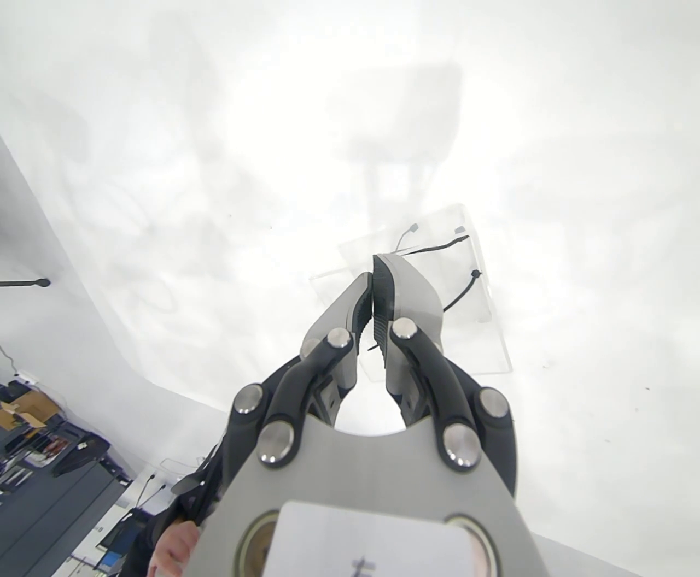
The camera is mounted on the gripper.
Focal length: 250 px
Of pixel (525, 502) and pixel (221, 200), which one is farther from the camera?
pixel (525, 502)

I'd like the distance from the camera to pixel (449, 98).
0.118 m

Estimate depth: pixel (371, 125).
0.132 m

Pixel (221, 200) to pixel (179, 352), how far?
0.233 m

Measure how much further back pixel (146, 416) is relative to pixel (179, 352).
2.055 m

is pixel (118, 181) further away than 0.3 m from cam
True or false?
false

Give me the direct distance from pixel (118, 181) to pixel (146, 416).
3.287 m

